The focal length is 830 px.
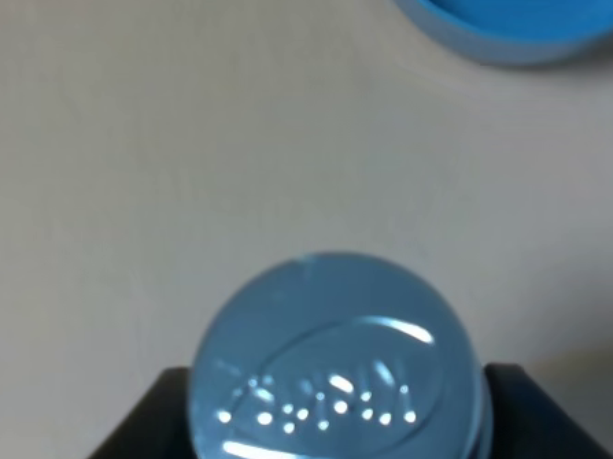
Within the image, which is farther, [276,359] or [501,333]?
[501,333]

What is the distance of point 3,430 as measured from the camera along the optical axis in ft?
0.948

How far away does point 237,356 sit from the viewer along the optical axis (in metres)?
0.099

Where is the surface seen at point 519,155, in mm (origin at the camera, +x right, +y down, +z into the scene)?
(73, -25, 287)

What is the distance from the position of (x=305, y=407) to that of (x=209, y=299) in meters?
0.197

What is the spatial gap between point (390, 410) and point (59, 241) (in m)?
0.228

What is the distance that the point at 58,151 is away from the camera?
306mm

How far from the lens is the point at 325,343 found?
0.099m

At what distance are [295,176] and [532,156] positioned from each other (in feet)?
0.269

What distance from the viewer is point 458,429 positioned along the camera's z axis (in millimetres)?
92

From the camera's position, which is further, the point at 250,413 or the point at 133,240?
the point at 133,240

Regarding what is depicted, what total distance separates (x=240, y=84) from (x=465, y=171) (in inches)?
3.43

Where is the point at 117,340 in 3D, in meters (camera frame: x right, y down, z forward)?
(-0.066, 0.038, 0.290)

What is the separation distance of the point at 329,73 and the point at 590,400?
5.56 inches

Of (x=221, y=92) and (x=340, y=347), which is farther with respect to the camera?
(x=221, y=92)

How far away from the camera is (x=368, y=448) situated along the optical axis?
0.302 ft

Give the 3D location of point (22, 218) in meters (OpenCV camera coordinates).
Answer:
(-0.103, -0.004, 0.303)

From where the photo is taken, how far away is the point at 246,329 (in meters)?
0.101

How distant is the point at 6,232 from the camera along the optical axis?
0.992ft

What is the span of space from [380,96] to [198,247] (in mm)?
84

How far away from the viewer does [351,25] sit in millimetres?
302
